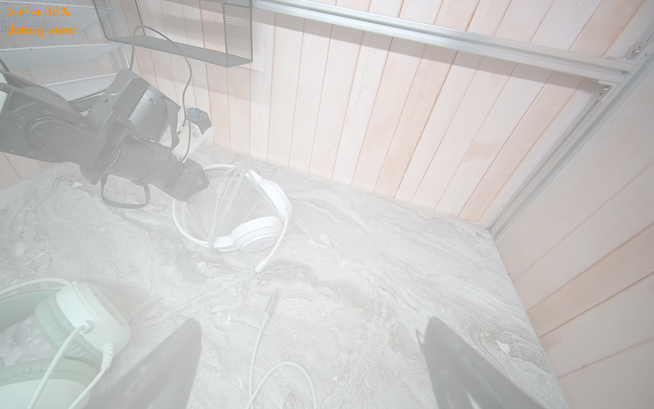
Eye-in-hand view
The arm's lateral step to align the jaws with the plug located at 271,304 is 0.062 metres to the left.
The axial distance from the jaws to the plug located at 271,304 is 0.206 metres.
